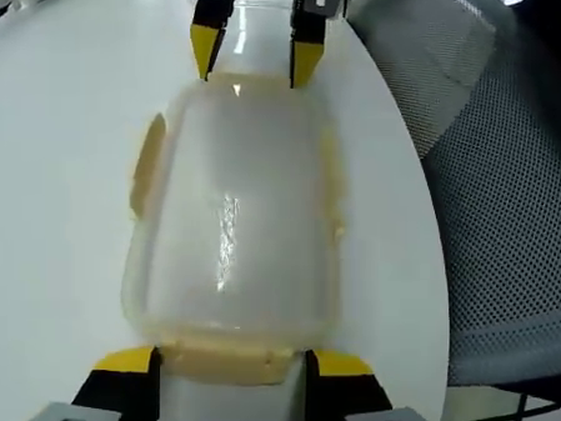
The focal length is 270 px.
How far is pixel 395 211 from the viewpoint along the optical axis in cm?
16.8

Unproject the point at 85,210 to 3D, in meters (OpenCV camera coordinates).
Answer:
(-0.119, -0.002, 0.131)

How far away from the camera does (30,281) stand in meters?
0.105

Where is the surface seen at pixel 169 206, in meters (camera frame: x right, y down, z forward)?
(-0.063, -0.003, 0.141)

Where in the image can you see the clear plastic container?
[234,219]

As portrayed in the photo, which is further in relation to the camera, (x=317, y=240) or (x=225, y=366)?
(x=317, y=240)

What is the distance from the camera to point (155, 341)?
0.110m

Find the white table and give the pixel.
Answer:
[3, 194]

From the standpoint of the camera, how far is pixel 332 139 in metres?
0.184

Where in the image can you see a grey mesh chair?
(502, 169)

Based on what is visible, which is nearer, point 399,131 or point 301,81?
point 301,81

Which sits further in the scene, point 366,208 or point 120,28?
point 120,28

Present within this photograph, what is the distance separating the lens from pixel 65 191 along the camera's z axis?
0.439 ft

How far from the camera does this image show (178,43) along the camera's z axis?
0.707ft

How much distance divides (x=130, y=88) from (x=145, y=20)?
156 mm

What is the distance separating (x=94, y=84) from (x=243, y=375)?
0.259 m

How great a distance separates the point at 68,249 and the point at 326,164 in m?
0.173

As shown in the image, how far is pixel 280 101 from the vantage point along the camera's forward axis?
191 millimetres

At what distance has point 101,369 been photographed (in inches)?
2.70

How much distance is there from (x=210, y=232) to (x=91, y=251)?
72 mm
